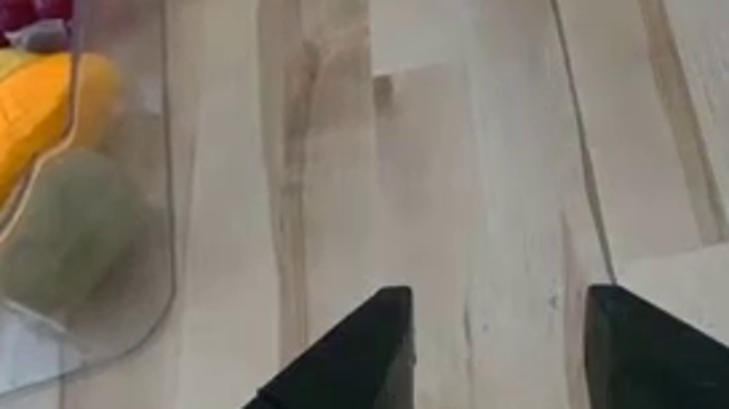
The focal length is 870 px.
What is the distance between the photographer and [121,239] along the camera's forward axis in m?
0.375

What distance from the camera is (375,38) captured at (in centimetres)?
40.3

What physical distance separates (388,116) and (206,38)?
0.118 meters

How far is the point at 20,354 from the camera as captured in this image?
38.4cm

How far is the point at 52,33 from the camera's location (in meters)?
0.440

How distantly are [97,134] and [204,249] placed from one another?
77 millimetres

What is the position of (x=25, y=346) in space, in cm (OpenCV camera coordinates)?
(-14.5, 6.0, 38.5)

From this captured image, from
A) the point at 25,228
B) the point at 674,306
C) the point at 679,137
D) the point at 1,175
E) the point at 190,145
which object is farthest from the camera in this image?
the point at 190,145

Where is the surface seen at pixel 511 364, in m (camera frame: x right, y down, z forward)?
(0.053, 0.057, 0.309)

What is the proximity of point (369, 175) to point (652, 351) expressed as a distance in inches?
11.30

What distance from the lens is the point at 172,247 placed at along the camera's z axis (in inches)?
15.19

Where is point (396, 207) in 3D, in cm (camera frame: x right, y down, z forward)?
(1.4, 0.1, 35.6)

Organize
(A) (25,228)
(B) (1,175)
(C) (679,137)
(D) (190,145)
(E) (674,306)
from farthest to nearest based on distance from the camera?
(D) (190,145), (B) (1,175), (A) (25,228), (C) (679,137), (E) (674,306)

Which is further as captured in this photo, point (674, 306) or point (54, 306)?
point (54, 306)

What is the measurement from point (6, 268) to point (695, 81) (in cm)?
28.3

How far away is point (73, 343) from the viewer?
0.378 metres

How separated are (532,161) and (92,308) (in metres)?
0.199

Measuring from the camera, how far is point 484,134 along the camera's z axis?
0.358m

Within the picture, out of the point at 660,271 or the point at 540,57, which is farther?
the point at 540,57

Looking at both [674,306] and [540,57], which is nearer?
[674,306]

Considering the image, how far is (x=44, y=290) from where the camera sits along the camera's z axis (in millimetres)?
357

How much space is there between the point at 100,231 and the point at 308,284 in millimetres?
89

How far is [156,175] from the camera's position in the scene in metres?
0.410
